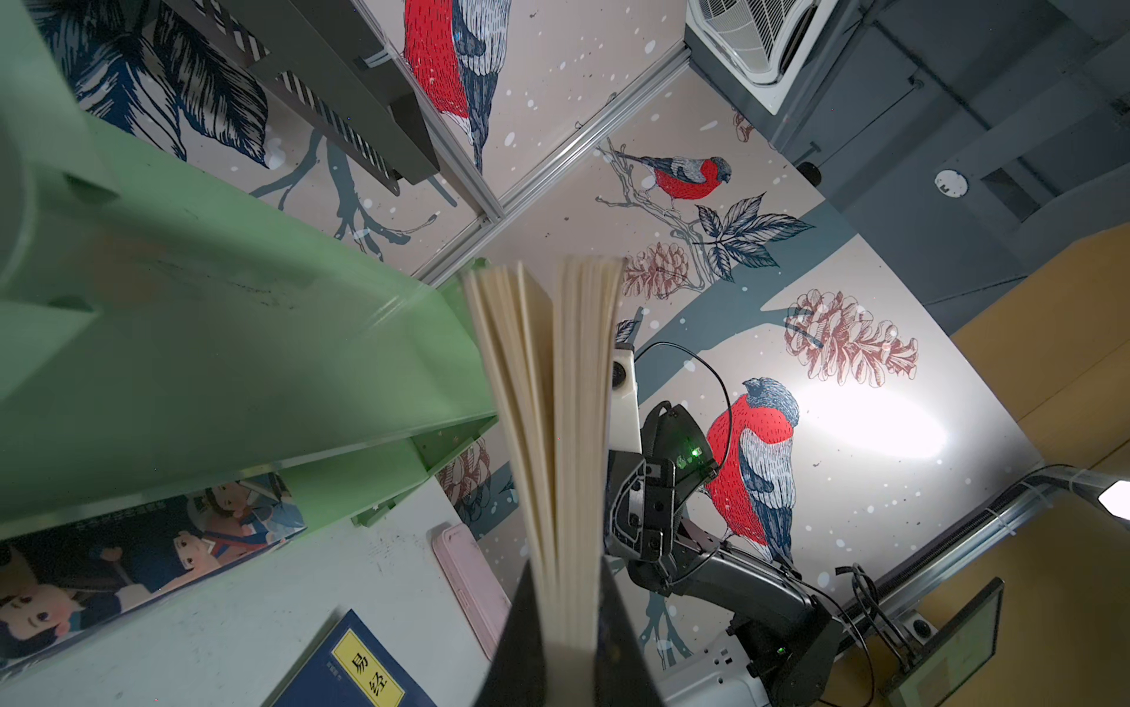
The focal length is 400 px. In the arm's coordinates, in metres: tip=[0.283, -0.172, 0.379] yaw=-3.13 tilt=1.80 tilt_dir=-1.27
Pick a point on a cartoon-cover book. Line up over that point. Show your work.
Cartoon-cover book: at (115, 565)
Spot straight below the gripper: below the image
Offset right in the image ≈ -0.095 m
Offset up in the image ≈ 0.104 m
Image right, in the arm's axes = (cos(yaw), sin(yaw)) = (cos(-3.13), sin(-3.13)) = (-1.000, -0.012)
Image up, in the arm's axes = (-sin(yaw), cos(yaw)) = (0.012, -1.000)
Move = offset right × image right + offset up × image up = -0.095 × (-1.000, -0.012) + 0.104 × (0.012, -1.000) = (0.096, -0.103) m
Target = tip + move = (0.283, -0.172) + (0.096, -0.103) = (0.379, -0.275) m
Distance to move = √(0.096² + (-0.103)²) = 0.141 m
Lined up before moving (within 0.02 m)? 0.141 ≥ 0.02, so no
